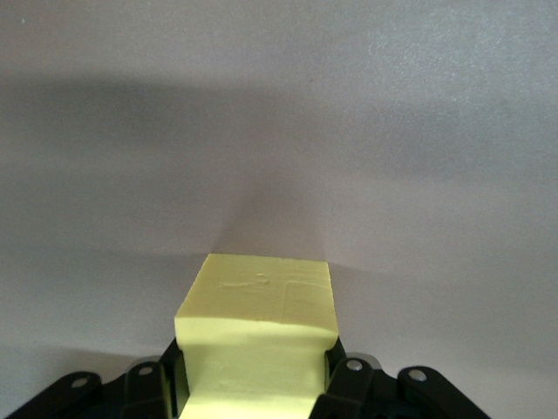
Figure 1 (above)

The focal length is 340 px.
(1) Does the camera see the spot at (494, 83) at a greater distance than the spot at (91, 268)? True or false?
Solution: false
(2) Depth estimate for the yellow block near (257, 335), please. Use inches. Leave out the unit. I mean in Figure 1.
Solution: 5.0
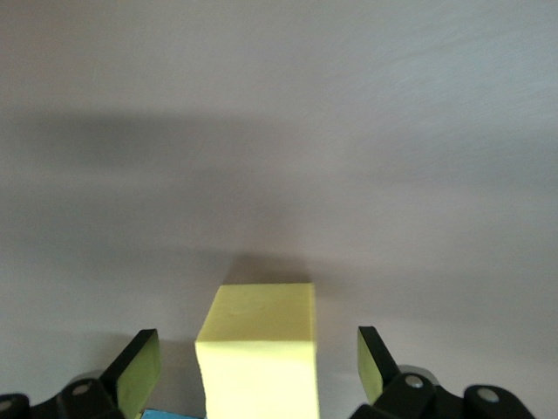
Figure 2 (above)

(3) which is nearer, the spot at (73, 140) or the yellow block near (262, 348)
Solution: yellow block near (262, 348)
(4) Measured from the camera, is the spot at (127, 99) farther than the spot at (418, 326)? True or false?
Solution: false
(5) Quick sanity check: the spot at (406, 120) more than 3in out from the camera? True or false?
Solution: true
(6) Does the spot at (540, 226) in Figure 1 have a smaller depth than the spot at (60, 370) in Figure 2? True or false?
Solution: true
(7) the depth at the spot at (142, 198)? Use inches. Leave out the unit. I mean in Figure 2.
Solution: 8.4
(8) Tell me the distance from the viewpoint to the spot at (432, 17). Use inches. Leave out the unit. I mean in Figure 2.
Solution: 6.9
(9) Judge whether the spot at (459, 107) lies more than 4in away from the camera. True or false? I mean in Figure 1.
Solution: true
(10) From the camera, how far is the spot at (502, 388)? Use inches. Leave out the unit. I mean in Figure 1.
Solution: 7.8
